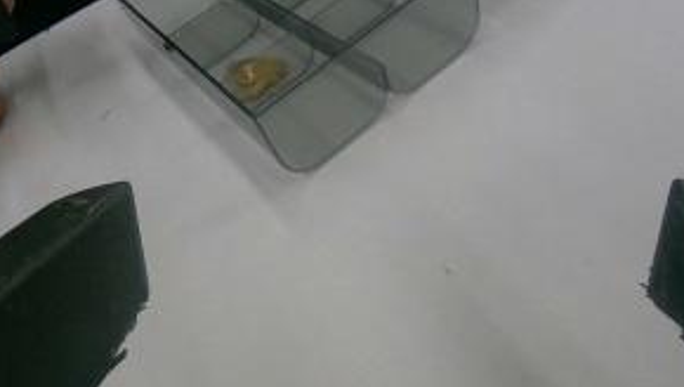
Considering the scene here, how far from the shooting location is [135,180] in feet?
0.881

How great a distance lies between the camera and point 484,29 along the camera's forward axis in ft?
0.849

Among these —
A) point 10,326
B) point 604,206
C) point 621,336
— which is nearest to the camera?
point 10,326

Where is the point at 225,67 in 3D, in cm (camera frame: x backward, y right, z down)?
(-30.4, -6.8, -7.4)

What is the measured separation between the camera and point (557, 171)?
196 millimetres

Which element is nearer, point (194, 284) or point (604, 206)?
point (604, 206)

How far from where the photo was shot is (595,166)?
7.56 inches

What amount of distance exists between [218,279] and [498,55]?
0.165 metres

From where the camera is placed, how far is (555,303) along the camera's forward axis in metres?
0.166

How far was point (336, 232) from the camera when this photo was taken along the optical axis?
21.1cm

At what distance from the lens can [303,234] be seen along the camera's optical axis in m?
0.214

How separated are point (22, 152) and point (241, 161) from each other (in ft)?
0.525

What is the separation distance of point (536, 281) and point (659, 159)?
0.068m

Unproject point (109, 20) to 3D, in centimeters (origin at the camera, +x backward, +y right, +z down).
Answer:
(-39.1, -17.4, -13.0)

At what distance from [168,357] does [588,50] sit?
0.222 metres

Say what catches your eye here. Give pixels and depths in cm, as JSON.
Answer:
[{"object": "box", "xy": [333, 112], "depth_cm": 22.1}]

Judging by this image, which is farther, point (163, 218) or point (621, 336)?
point (163, 218)

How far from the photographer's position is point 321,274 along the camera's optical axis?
0.200m
